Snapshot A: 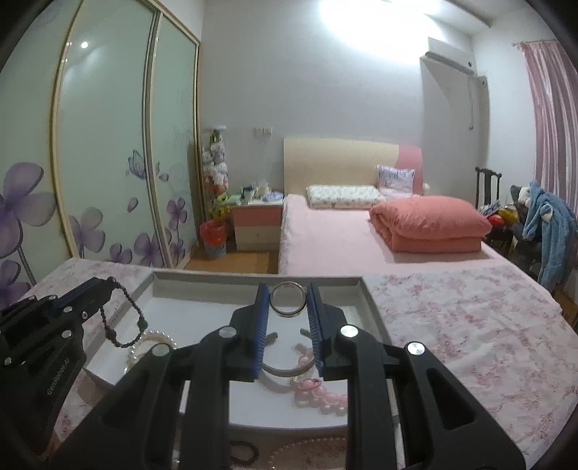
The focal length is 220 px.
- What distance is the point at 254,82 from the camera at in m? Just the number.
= 1.80
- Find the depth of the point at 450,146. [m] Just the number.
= 1.95
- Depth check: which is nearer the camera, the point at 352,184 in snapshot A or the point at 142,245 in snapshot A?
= point at 142,245 in snapshot A
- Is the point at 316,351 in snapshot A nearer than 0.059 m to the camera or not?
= no
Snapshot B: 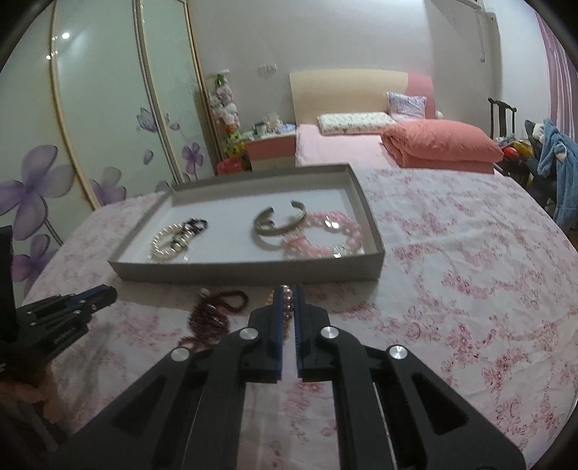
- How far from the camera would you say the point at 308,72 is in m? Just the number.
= 1.65
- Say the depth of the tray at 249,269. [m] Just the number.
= 0.19
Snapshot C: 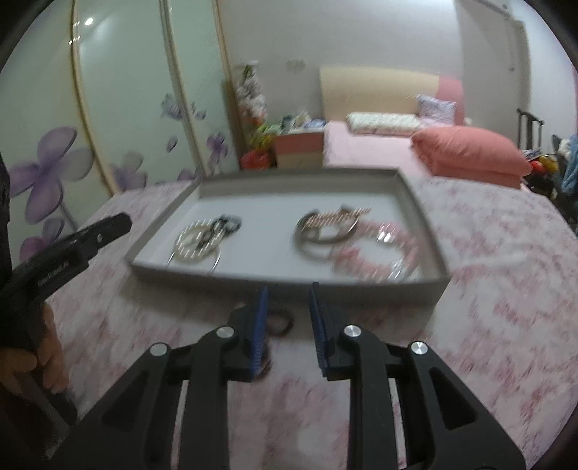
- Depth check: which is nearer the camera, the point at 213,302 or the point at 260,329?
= point at 260,329
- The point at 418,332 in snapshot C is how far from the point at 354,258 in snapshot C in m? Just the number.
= 0.09
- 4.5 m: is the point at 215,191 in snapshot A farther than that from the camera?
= no
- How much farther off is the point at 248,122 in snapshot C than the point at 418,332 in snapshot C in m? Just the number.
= 1.81
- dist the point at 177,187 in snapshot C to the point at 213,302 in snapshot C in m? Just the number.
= 0.33
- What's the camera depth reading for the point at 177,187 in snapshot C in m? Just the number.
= 0.43
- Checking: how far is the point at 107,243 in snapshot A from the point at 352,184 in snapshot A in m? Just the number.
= 2.06
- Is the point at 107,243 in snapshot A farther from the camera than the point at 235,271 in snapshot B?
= yes
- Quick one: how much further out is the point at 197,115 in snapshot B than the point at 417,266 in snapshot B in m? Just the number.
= 1.57
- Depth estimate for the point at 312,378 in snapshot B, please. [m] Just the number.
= 0.06
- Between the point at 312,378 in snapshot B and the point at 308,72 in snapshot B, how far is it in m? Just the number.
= 2.24
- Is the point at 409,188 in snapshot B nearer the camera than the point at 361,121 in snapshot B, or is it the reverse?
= point at 409,188 in snapshot B
